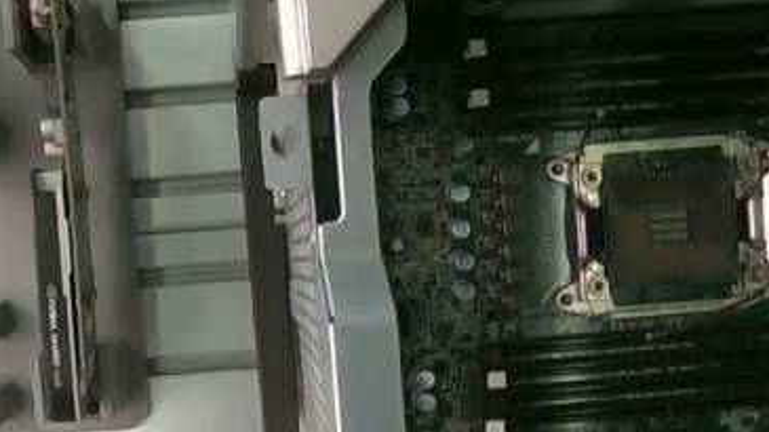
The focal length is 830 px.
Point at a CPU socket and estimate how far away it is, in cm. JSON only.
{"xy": [666, 211], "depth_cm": 35.5}
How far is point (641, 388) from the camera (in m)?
0.357
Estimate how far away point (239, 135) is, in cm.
36.0
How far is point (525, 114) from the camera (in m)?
0.353
